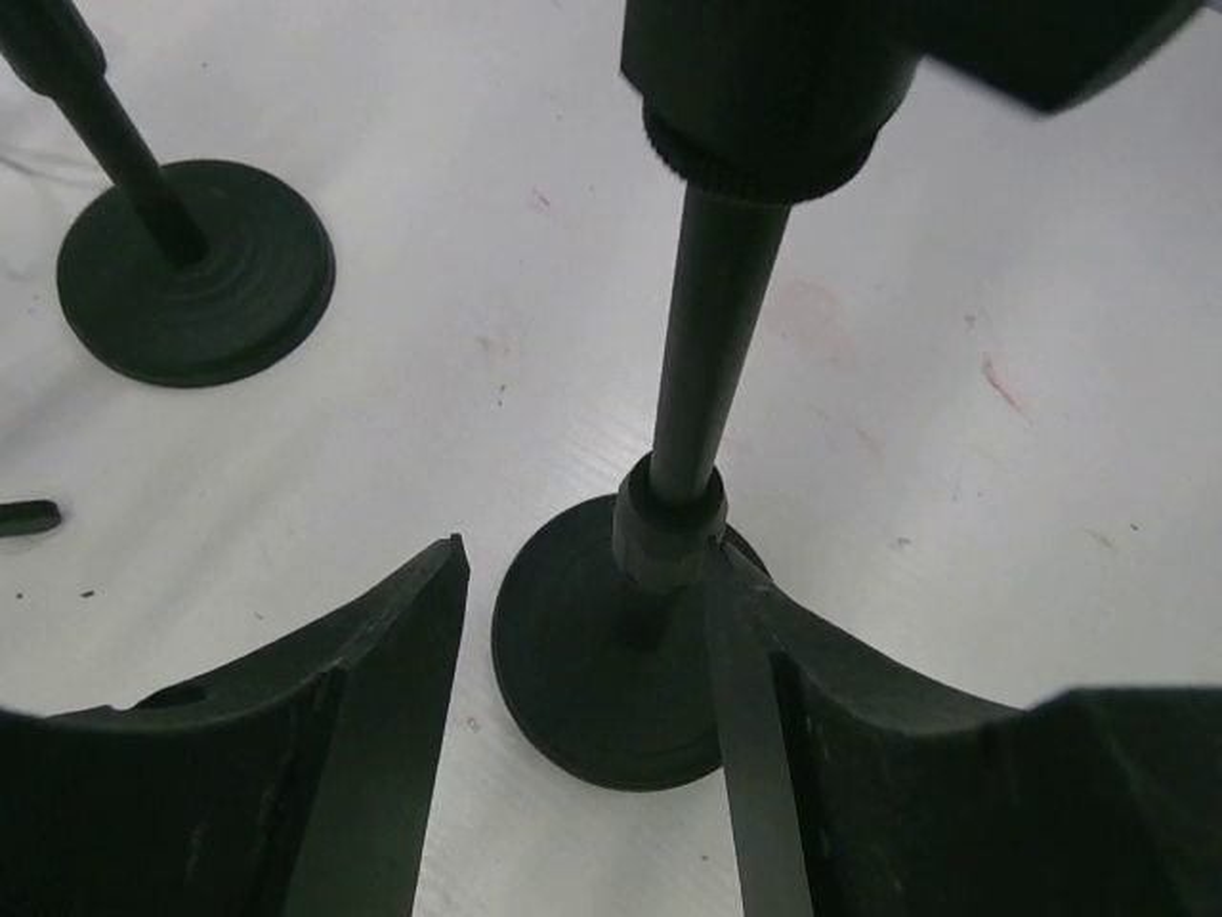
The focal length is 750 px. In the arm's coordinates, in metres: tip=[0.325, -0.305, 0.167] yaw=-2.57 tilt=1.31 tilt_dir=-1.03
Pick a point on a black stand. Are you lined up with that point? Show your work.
Black stand: at (711, 325)
Going straight down, the gripper lands at: (565, 674)
Gap right in the picture ~ 0.016 m
Gap up in the picture ~ 0.022 m
Picture right, in the arm's axes = (cos(yaw), sin(yaw)) = (cos(-2.57), sin(-2.57)) = (-0.841, -0.541)
Picture up, in the arm's axes = (-sin(yaw), cos(yaw)) = (0.541, -0.841)
Move = gap right * picture right + gap up * picture up = 0.016 * (-0.841, -0.541) + 0.022 * (0.541, -0.841) = (-0.002, -0.027) m
New position = tip + move = (0.325, -0.305) + (-0.002, -0.027) = (0.323, -0.332) m
Distance to move = sqrt((-0.002)**2 + (-0.027)**2) = 0.027 m
Lined up (within 0.02 m)? 0.027 >= 0.02, so no
